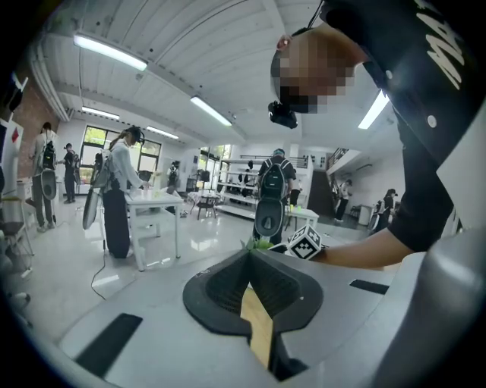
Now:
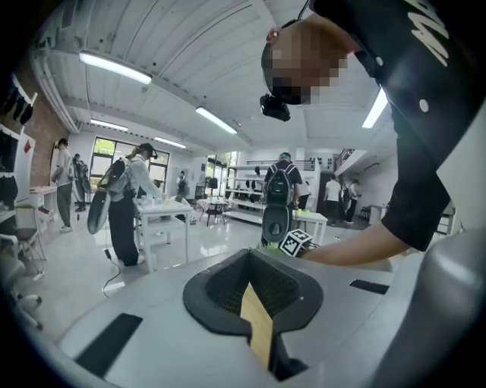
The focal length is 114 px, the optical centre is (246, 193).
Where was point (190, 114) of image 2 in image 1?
[184, 104]
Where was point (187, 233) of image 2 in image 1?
[177, 226]
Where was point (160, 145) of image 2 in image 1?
[152, 135]
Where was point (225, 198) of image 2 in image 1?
[217, 192]
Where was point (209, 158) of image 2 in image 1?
[201, 151]
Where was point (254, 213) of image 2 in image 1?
[245, 207]
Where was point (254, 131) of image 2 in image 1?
[250, 125]
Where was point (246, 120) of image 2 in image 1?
[242, 113]
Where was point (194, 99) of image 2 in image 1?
[190, 88]
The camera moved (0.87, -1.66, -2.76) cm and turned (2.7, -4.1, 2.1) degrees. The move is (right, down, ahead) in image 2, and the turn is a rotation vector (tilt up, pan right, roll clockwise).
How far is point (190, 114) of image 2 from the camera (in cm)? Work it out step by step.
In image 1: (184, 104)
Lens distortion: too large to triangulate
Estimated depth ≈ 243.8 cm
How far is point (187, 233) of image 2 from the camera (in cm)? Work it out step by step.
In image 1: (177, 226)
Lens distortion: too large to triangulate
Estimated depth ≈ 127.5 cm
